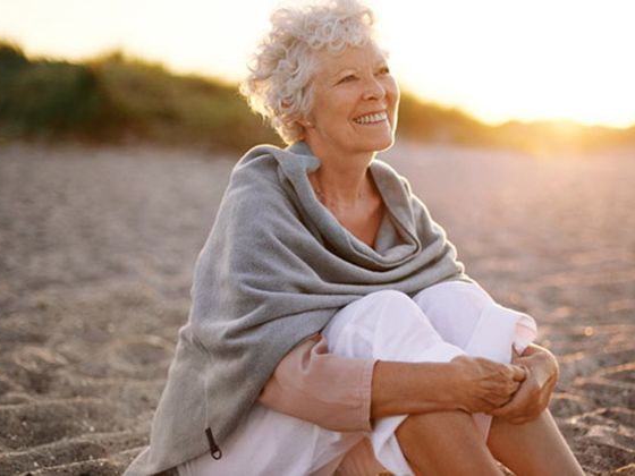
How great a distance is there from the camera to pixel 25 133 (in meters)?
12.9

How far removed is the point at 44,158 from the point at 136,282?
6.64 meters

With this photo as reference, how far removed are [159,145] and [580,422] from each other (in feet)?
36.6

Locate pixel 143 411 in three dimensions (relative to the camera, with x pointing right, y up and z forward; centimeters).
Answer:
(-79, -80, 339)

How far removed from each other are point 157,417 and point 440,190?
29.3ft

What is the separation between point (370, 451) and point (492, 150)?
15391mm

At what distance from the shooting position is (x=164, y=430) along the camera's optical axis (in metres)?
2.27

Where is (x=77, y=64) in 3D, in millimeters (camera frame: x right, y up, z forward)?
(-4712, 3431, 14668)

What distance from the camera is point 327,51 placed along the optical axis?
2.32 metres

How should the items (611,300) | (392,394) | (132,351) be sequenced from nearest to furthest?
(392,394)
(132,351)
(611,300)

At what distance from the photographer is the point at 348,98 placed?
2.34 m

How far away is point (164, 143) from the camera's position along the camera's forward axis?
13257mm

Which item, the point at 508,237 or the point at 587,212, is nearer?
the point at 508,237

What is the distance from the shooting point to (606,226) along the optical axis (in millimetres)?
8088

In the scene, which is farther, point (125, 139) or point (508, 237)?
point (125, 139)

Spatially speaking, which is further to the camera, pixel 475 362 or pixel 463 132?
pixel 463 132

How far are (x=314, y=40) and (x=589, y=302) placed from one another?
11.8 feet

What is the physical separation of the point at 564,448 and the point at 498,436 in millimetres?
187

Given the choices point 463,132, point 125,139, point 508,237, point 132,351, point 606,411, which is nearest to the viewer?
point 606,411

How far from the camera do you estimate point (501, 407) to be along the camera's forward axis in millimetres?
1901

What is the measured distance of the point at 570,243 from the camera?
7.26 metres

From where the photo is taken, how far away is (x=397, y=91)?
8.10ft

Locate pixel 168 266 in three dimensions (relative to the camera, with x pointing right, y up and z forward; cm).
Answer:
(-125, -24, 620)
